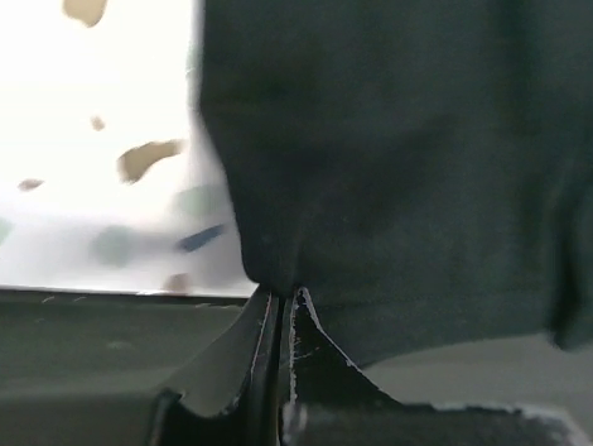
### what depth is the black cloth at pixel (x=440, y=124) at
(in centimetres) Format: JSON
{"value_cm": 17.6}

### how far away is pixel (x=14, y=311) from the camera in this shot
(in centimetres) Format: JSON
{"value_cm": 15.4}

### I'd like to know which is nearer the camera: pixel (x=473, y=214) or pixel (x=261, y=76). Format: JSON
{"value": "pixel (x=261, y=76)"}

### Measure pixel (x=558, y=281) to the black cloth at pixel (x=440, y=124), straight line. (in centimetres) Format: JSON
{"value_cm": 10.9}

### From where this photo was taken, how far away is pixel (x=207, y=340), in centimetres? Format: JSON
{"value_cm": 18.7}

### How far apart, point to point, are pixel (x=207, y=340) and pixel (x=261, y=76), in centimetres? Format: JSON
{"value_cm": 10.0}

### From where this photo was taken, how far away is pixel (x=558, y=281), in centimetres? Format: JSON
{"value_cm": 22.8}

